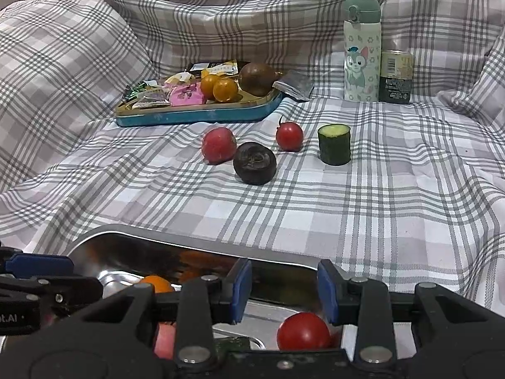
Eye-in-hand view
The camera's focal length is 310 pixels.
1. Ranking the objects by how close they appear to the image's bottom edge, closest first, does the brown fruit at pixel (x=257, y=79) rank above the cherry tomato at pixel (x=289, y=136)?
No.
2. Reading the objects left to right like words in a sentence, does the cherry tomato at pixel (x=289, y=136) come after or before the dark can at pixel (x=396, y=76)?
Before.
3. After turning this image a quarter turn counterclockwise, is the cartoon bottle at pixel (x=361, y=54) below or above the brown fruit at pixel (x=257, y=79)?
Above.
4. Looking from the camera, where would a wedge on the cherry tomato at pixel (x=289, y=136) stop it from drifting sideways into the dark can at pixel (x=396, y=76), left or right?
Right.
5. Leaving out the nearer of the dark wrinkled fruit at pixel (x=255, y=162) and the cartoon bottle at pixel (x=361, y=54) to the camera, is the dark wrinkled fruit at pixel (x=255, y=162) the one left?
No.
